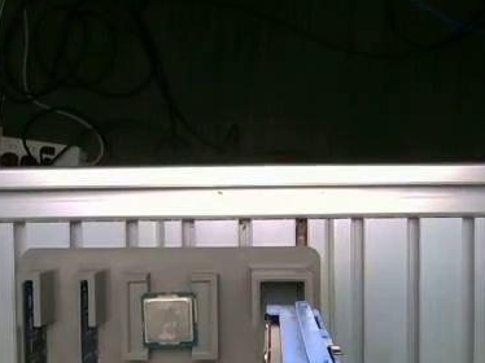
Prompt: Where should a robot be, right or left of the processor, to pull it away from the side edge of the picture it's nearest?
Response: Right.

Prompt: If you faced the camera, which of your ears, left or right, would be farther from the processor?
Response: Left.

